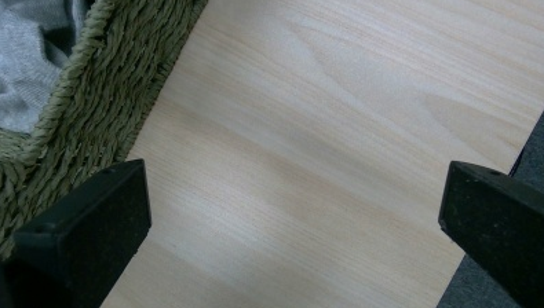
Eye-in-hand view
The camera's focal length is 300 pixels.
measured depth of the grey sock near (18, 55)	12.7 cm
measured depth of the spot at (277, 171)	17.3 cm
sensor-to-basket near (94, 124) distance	13.3 cm
